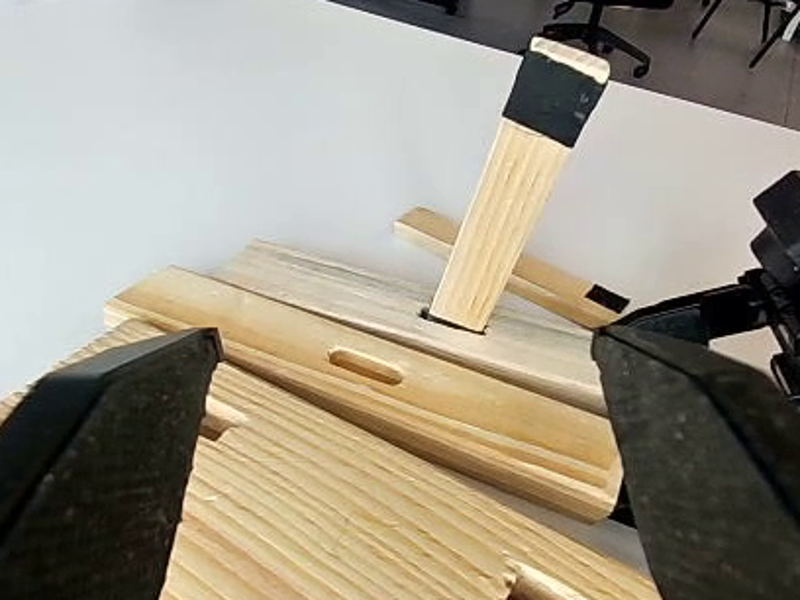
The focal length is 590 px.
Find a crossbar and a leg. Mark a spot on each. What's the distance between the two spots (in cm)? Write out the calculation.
Crossbar: at (499, 214), depth: about 23.7 cm
Leg: at (332, 302), depth: about 27.8 cm
Gap across the image: about 7.9 cm
Depth gap = 27.8 - 23.7 = 4.1 cm
Straight-line distance = sqrt(gap across the image^2 + depth gap^2) = sqrt(7.9^2 + 4.1^2) = 8.9 cm
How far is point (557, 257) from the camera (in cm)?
34.3
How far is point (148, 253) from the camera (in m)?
0.302
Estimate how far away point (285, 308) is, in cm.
25.8
